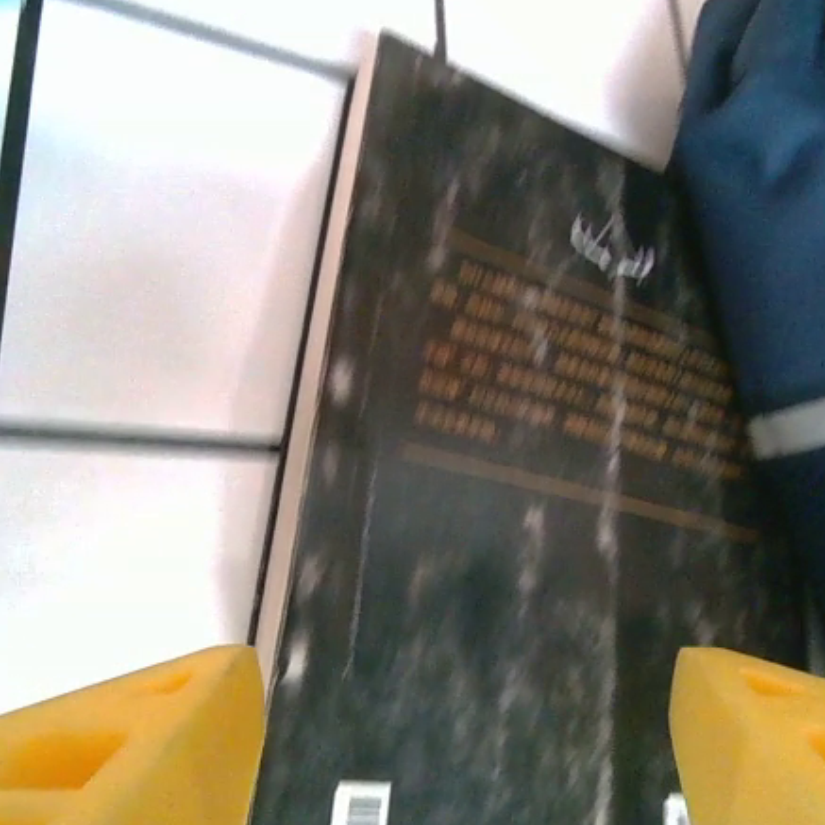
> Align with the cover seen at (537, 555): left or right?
right
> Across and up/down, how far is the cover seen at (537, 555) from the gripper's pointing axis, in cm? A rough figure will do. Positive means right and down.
2, 3
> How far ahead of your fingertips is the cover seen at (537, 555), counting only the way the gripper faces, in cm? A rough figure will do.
6
